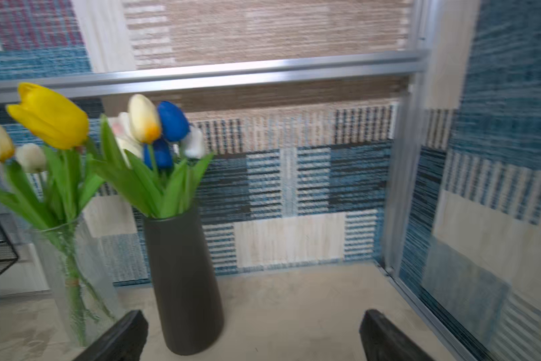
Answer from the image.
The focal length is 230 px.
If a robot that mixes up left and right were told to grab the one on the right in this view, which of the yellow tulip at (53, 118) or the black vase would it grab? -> The yellow tulip
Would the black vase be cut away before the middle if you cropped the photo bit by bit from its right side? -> No
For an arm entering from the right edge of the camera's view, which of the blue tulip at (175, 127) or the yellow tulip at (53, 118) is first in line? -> The blue tulip
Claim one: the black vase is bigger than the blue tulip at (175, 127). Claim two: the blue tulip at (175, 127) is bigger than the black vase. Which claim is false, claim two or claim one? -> Claim two
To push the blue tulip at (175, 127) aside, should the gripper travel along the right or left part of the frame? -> Left
